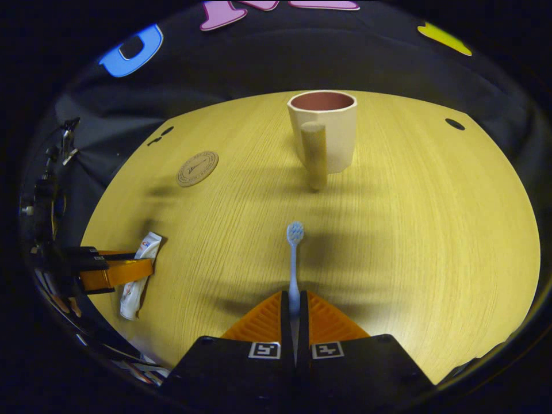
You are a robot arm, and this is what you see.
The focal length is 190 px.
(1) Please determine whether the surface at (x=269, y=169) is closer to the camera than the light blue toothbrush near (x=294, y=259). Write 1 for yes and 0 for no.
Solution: 0
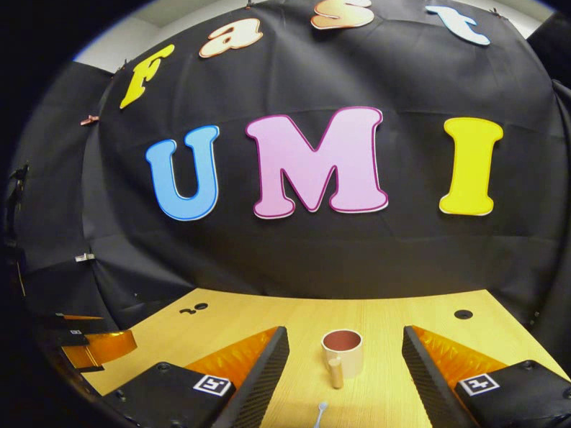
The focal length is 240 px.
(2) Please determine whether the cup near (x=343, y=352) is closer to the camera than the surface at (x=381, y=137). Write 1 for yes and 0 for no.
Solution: 1
